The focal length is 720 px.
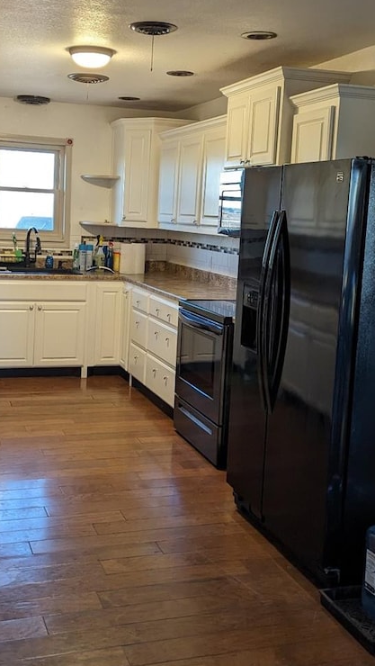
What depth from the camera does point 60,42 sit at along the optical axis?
13.8 ft

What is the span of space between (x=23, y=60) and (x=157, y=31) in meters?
1.38

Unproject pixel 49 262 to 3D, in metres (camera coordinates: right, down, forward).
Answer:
(-1.26, -0.65, 6.52)

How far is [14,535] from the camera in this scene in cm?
325

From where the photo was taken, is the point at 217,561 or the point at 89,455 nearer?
the point at 217,561

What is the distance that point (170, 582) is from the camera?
295cm

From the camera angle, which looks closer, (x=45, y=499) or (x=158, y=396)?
(x=45, y=499)

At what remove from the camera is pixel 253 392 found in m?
3.48

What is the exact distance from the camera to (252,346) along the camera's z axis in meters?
3.52

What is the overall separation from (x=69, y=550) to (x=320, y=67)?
321 centimetres

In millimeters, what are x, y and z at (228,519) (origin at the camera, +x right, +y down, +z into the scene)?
(201, 916, 3602)

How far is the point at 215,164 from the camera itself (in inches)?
202

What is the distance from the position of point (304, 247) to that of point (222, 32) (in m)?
1.49

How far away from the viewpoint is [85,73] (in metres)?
5.07

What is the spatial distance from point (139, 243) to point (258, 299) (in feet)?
12.1

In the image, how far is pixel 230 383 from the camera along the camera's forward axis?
4.03 m

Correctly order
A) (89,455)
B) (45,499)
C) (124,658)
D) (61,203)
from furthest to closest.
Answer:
(61,203)
(89,455)
(45,499)
(124,658)

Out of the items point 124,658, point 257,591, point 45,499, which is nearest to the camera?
point 124,658

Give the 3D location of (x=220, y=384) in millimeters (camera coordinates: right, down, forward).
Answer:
(189, 294, 4160)

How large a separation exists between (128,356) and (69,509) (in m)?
2.66

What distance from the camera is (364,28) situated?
356 centimetres

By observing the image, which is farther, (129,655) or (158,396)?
(158,396)

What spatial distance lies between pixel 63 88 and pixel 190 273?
192 centimetres
